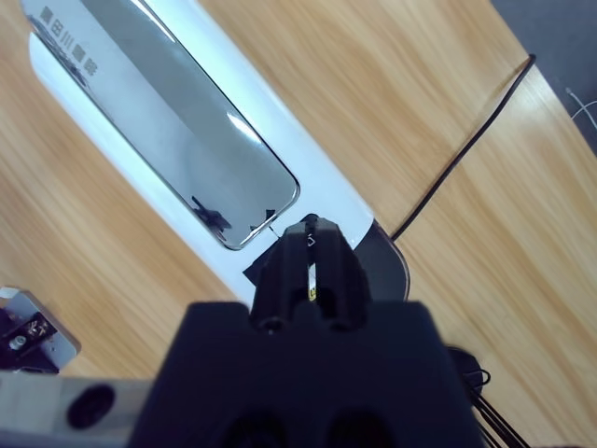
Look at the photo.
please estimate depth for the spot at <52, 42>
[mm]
124 mm
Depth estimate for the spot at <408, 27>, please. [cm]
33.1 cm
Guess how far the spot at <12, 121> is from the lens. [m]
0.328 m
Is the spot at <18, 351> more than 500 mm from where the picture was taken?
no
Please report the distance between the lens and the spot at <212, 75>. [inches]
5.2 in
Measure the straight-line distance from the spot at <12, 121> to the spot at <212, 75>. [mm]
381 mm
